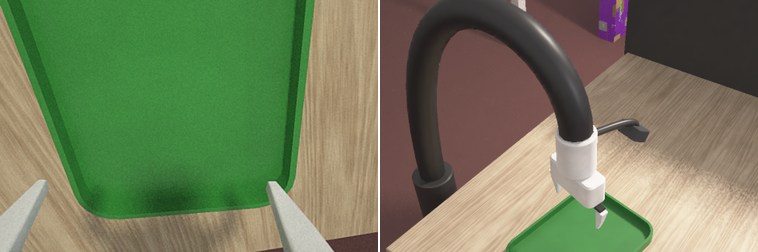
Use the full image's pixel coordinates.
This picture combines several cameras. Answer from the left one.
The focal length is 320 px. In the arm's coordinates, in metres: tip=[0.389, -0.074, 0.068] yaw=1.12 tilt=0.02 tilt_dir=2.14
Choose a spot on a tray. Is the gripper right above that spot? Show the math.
Tray: pixel (165, 71)
Where the gripper would land: (164, 88)
Error right in the picture ≈ 0.001 m
Error up in the picture ≈ 0.014 m
Picture right, in the arm's axes = (cos(yaw), sin(yaw)) = (cos(1.12), sin(1.12)) = (0.436, 0.900)
Picture up, in the arm's axes = (-sin(yaw), cos(yaw)) = (-0.900, 0.436)
Move = error right * picture right + error up * picture up = 0.001 * (0.436, 0.900) + 0.014 * (-0.900, 0.436) = (-0.012, 0.007) m
Target = tip + move = (0.389, -0.074) + (-0.012, 0.007) = (0.377, -0.067) m
Length of the move = sqrt((-0.012)^2 + 0.007^2) = 0.014 m
Lined up (within 0.02 m)? 0.014 < 0.02, so yes
